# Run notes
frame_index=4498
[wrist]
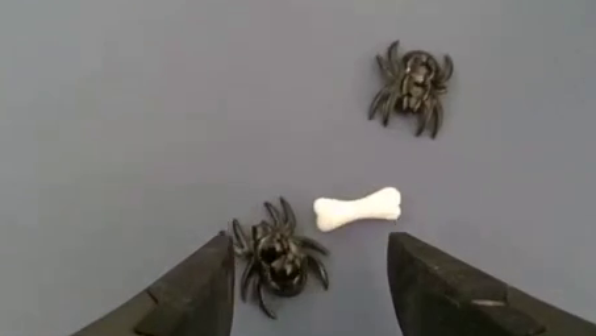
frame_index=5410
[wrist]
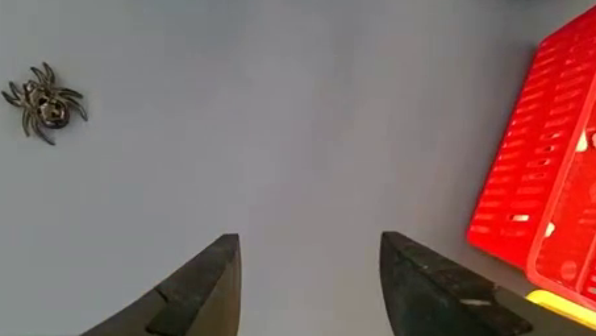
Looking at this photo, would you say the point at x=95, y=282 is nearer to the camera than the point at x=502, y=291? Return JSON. {"estimate": false}
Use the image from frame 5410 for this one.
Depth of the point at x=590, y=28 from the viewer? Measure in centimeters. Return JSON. {"estimate_cm": 21.7}
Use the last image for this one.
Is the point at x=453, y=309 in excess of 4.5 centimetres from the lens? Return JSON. {"estimate": true}
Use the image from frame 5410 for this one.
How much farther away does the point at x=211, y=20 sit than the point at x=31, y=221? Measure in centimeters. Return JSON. {"estimate_cm": 2.8}
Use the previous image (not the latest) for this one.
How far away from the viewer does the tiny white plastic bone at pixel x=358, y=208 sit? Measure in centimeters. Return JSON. {"estimate_cm": 12.5}
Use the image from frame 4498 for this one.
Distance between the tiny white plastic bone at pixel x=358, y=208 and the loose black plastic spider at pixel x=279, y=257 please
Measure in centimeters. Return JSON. {"estimate_cm": 2.7}
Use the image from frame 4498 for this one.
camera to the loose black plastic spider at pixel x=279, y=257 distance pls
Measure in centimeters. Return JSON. {"estimate_cm": 12.0}
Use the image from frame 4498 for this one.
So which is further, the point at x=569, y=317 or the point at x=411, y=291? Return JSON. {"estimate": "point at x=411, y=291"}
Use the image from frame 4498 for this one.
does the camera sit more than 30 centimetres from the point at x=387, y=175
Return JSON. {"estimate": false}
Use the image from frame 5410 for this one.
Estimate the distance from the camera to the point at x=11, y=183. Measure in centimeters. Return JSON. {"estimate_cm": 17.1}
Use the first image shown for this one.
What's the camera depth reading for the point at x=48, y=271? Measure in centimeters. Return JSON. {"estimate_cm": 11.6}
